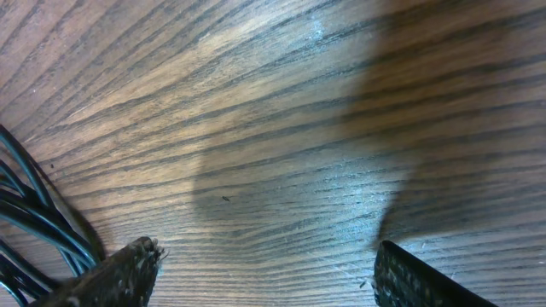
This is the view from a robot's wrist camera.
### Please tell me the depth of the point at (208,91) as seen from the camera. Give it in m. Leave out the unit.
0.094

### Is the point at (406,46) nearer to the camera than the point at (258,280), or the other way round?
point at (406,46)

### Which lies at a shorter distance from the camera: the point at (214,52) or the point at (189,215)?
point at (214,52)

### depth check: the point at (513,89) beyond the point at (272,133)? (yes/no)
No.

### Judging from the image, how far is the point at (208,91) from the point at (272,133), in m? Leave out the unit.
0.026

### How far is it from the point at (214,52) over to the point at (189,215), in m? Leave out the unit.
0.073

